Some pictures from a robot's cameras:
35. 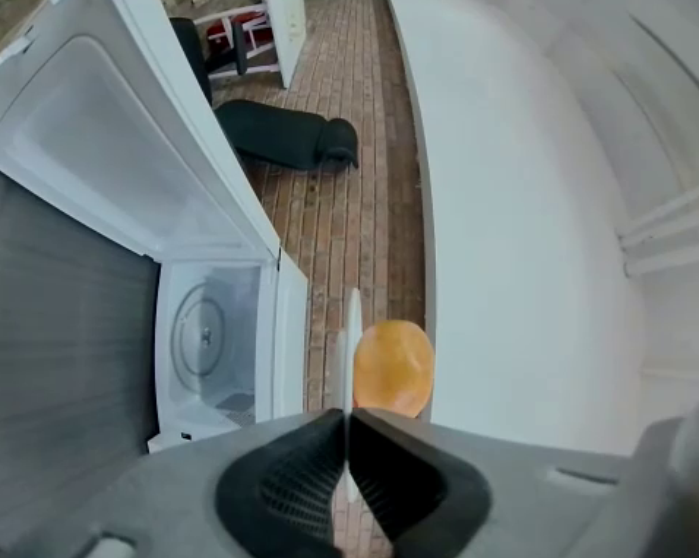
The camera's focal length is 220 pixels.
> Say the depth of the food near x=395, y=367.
5.1 in
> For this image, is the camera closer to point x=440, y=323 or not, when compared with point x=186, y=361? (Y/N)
N
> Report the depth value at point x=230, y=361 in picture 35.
19.6 in
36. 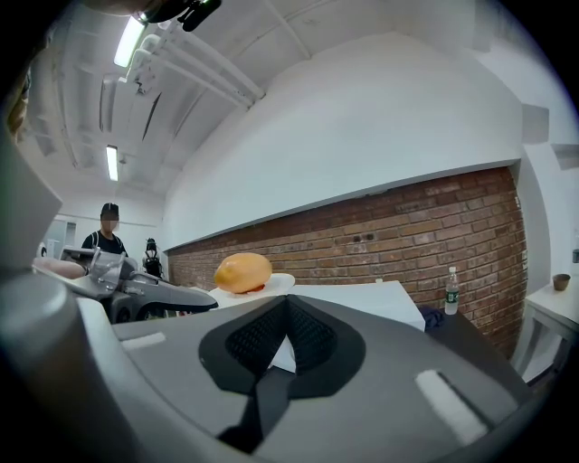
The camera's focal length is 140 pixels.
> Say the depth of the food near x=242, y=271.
7.5 in
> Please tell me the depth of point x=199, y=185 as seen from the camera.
64.4 in
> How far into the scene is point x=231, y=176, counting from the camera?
47.3 in
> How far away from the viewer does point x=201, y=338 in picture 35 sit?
16.4 in
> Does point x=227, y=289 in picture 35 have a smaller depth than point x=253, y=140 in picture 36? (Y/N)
Y
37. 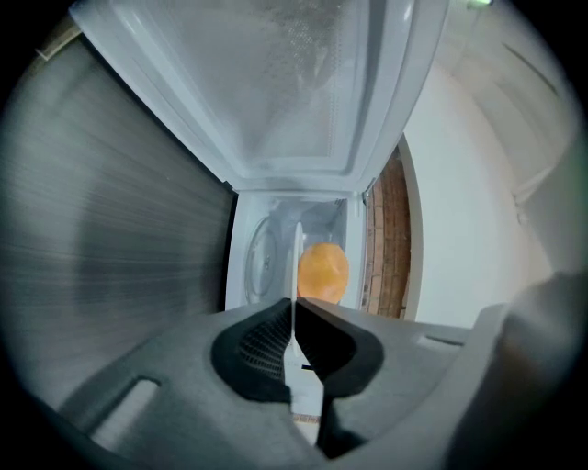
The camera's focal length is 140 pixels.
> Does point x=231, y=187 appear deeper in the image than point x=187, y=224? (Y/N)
Y
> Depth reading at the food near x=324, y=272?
5.3 in
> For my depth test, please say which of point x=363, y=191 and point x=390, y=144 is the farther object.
point x=363, y=191
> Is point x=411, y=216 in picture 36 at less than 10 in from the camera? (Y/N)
N
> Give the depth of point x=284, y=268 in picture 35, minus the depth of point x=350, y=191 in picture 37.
6.3 in
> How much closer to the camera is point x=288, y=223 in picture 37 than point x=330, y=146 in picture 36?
8.6 in
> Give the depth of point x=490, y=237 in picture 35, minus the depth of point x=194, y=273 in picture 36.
-43.0 in
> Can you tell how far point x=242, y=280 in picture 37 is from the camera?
9.2 in
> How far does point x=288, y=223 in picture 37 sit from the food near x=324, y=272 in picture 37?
13.9 in
